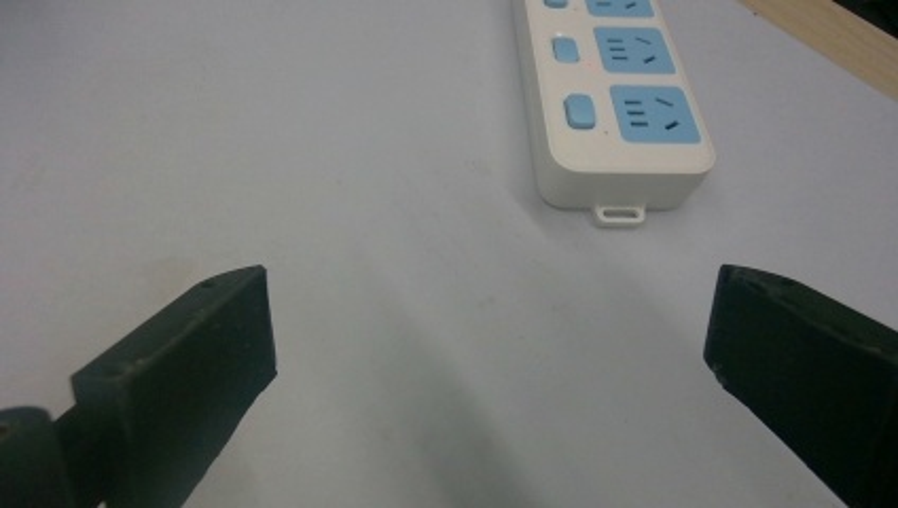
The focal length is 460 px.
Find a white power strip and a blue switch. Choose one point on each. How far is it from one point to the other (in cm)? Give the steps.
White power strip: pixel (621, 149), depth ≈ 18.9 cm
Blue switch: pixel (579, 102), depth ≈ 20.0 cm
Offset in the image plane ≈ 2.7 cm
Depth offset = 20.0 − 18.9 = 1.1 cm
Straight-line distance = √(offset in the image plane² + depth offset²) = √(2.7² + 1.1²) = 2.9 cm
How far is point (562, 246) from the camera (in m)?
0.199
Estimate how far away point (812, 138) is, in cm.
23.5
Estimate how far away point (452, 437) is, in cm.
16.0
